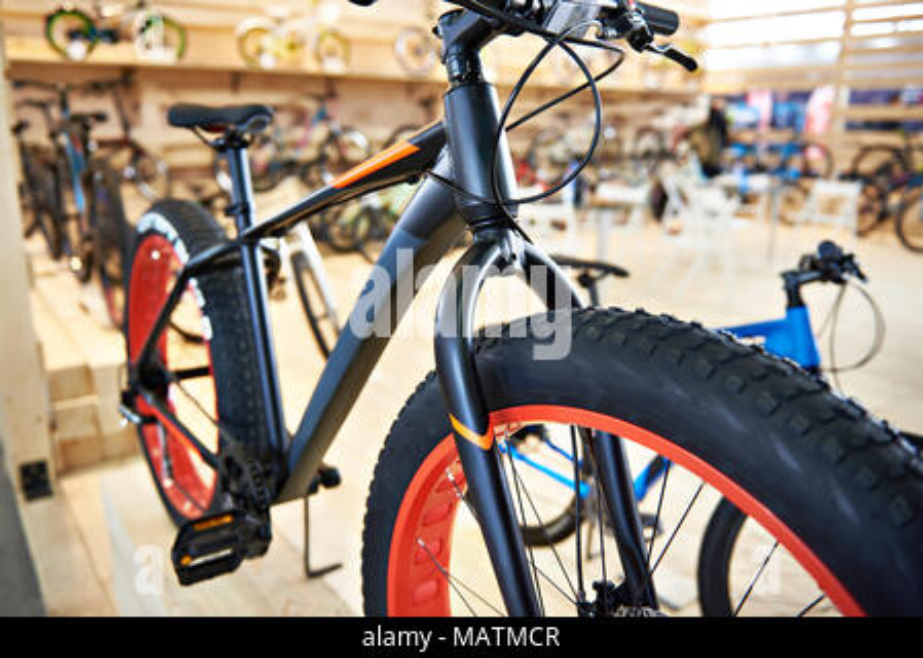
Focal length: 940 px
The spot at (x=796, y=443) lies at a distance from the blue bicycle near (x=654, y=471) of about 90.5cm.
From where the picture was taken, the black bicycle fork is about 97.2cm away.
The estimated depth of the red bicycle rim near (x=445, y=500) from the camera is 110.9cm.
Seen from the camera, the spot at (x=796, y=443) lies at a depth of 76.7cm.
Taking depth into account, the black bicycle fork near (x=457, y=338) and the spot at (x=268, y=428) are 58.5cm apart.
